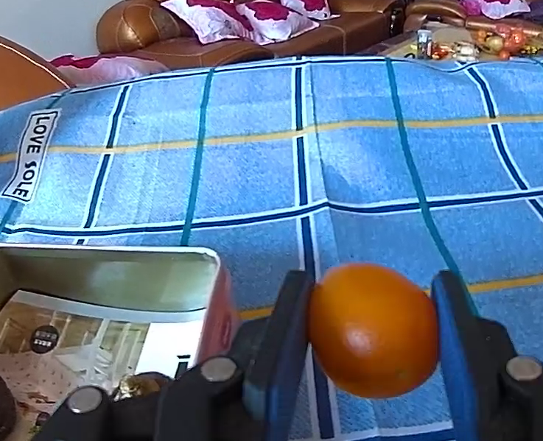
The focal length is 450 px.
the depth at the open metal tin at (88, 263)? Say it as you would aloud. Twenty-one centimetres.
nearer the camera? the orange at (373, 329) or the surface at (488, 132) The orange at (373, 329).
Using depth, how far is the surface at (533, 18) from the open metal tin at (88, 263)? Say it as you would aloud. Three hundred thirty-seven centimetres.
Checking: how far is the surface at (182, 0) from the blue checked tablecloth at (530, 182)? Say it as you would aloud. Two hundred twenty-seven centimetres.
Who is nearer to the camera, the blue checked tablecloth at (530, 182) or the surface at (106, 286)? The surface at (106, 286).
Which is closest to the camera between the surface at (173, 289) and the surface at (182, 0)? The surface at (173, 289).
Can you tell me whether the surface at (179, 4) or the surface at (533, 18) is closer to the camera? The surface at (179, 4).
